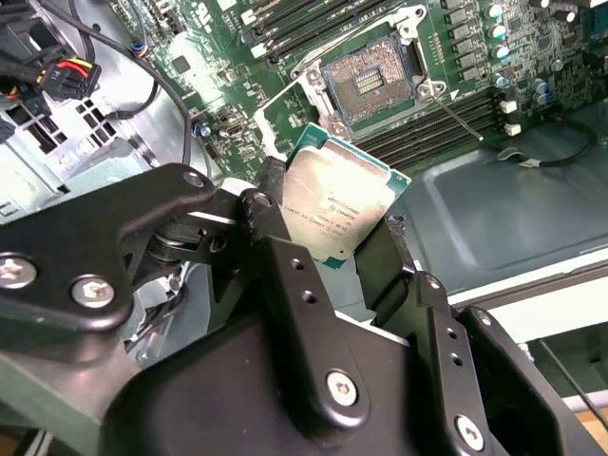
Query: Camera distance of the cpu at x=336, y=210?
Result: 14.7 centimetres
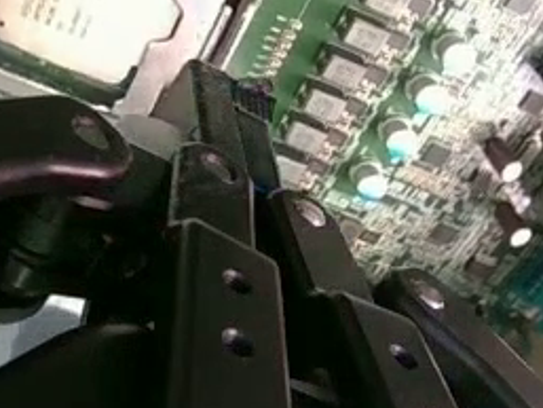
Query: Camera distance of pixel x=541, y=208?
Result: 24.1 centimetres
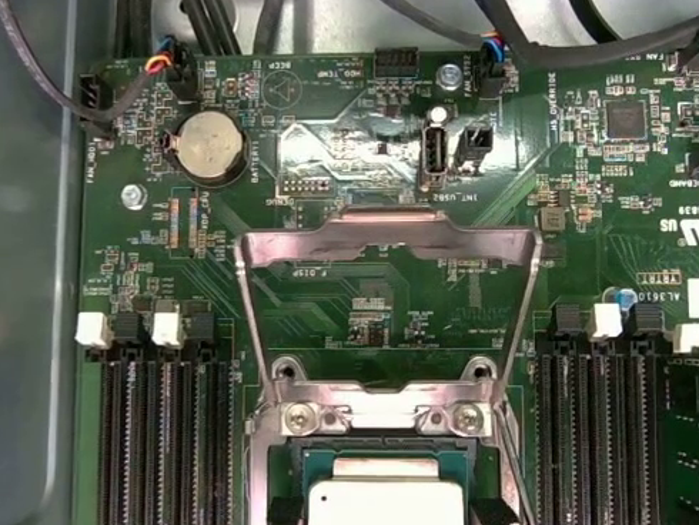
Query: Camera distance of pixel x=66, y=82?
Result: 16.7 centimetres
